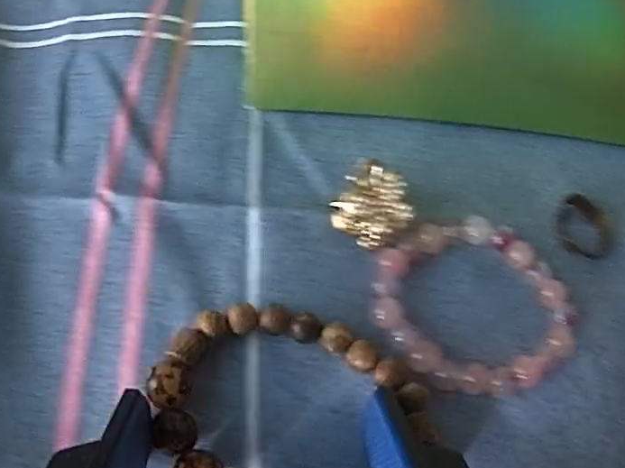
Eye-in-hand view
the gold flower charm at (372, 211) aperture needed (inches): 0.8
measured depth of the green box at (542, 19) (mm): 138
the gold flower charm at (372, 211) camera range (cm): 14.7
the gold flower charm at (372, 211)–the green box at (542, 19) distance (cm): 8.0
